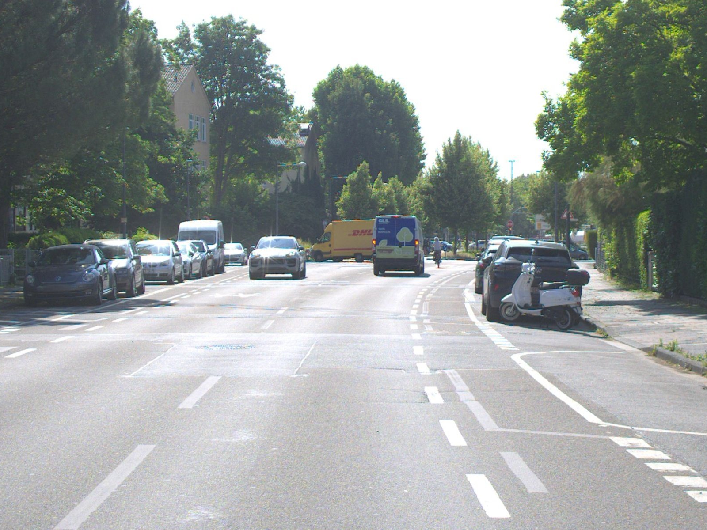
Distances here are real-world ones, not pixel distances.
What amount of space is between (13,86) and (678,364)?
21996mm

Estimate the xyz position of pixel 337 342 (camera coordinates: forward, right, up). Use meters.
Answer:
(21.76, -0.23, -1.11)

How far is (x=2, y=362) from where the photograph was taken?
704 inches

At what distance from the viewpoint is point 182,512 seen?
8157 millimetres

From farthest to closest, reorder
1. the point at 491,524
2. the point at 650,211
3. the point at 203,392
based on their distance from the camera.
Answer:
the point at 650,211, the point at 203,392, the point at 491,524

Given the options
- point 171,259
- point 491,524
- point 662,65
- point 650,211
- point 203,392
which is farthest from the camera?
point 171,259

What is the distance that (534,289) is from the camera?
28.3 m

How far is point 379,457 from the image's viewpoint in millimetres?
10361

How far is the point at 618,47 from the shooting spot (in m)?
35.4

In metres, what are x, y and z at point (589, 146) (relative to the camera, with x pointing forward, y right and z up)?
(39.88, 6.23, 3.10)

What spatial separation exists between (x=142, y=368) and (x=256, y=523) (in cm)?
952

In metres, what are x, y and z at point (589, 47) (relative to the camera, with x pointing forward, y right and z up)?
(37.28, 5.82, 5.32)

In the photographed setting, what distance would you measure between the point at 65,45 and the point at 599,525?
33434 mm

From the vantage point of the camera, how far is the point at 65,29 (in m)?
38.5

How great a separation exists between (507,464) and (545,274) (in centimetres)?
1829

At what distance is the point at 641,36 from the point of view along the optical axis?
115 ft

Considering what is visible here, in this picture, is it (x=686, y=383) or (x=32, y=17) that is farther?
(x=32, y=17)

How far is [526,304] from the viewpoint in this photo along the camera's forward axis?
28546mm

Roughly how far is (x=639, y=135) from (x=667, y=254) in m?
4.71

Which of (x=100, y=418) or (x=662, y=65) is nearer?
(x=100, y=418)

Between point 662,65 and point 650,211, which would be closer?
point 662,65

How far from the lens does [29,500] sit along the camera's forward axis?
8527 millimetres

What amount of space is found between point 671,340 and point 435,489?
16538 millimetres
